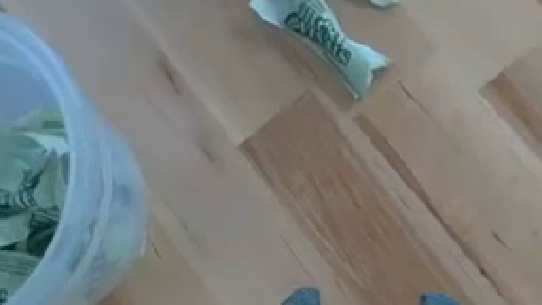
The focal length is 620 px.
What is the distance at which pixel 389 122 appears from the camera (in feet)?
0.82

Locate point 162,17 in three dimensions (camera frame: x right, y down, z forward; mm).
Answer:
(-47, -58, 279)

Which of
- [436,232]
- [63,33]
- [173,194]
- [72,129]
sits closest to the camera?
[72,129]

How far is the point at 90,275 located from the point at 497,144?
0.16 metres

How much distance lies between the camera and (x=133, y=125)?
26.9cm

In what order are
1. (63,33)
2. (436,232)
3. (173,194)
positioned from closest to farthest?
(436,232) → (173,194) → (63,33)

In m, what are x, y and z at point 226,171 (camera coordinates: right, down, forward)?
(-0.018, 0.008, 0.257)

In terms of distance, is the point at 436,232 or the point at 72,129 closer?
the point at 72,129

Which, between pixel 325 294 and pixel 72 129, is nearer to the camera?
pixel 72 129

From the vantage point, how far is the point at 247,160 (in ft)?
0.84

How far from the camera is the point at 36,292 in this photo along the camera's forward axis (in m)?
0.17

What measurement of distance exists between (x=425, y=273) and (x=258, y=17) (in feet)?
0.42

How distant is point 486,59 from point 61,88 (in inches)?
6.41

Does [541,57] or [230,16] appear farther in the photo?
[230,16]

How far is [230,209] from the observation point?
0.25 metres

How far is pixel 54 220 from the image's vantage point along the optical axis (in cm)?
19.4

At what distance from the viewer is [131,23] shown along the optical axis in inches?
11.06

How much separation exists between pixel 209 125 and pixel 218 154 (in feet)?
0.04

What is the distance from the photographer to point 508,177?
0.24 meters

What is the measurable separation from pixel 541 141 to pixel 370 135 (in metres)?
0.07

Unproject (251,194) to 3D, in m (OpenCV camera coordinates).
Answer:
(-0.008, 0.017, 0.253)

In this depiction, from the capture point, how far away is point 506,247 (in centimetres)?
23.0

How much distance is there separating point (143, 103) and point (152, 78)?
12 mm
